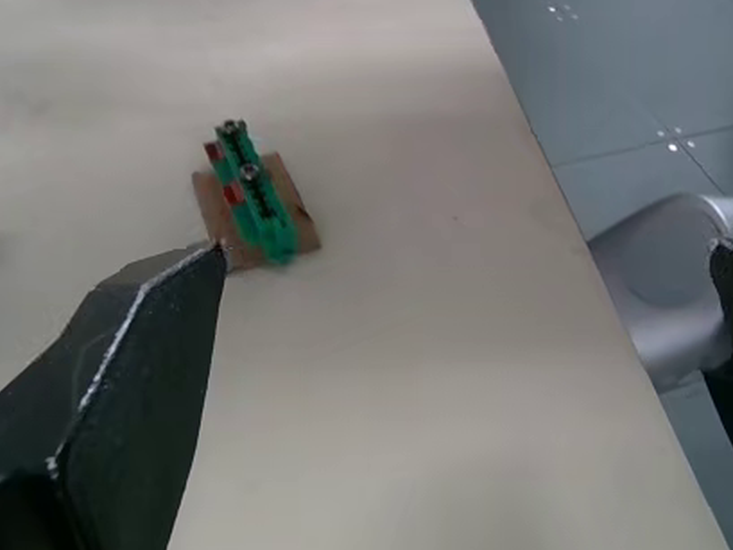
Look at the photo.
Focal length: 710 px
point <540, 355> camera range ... 18.0 cm
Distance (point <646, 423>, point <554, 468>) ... 2.5 cm
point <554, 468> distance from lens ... 16.2 cm
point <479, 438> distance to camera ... 16.7 cm
